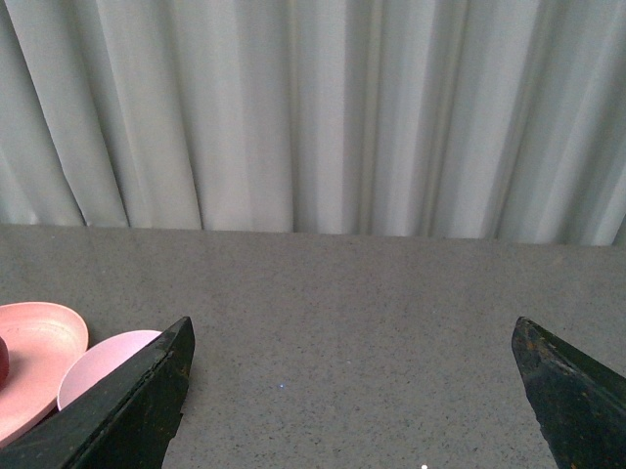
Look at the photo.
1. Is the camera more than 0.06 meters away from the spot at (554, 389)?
Yes
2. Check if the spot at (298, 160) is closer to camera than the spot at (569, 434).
No
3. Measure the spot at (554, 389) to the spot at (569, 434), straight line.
0.009 meters
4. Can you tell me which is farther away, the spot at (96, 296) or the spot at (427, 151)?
The spot at (427, 151)
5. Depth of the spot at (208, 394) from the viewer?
0.425 meters
